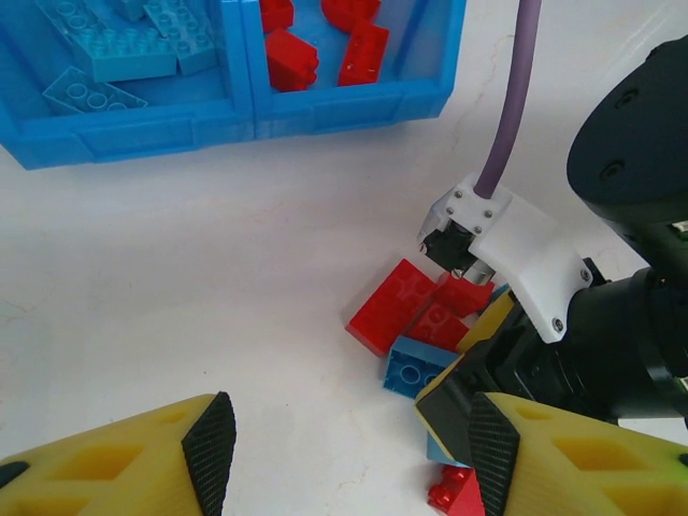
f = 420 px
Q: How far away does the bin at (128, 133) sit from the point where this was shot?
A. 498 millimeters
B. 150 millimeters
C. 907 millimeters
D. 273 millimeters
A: D. 273 millimeters
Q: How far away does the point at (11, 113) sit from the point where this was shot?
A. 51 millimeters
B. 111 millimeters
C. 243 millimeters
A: C. 243 millimeters
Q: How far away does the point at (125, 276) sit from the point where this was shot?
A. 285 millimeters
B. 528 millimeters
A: A. 285 millimeters
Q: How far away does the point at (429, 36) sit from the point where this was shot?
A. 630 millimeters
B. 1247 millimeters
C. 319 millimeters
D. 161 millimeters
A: C. 319 millimeters
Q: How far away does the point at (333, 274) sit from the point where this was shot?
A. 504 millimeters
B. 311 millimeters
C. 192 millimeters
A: B. 311 millimeters
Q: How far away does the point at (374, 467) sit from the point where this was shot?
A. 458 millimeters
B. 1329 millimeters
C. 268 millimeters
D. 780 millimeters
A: C. 268 millimeters
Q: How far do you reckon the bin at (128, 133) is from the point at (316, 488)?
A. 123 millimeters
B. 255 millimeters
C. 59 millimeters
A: B. 255 millimeters
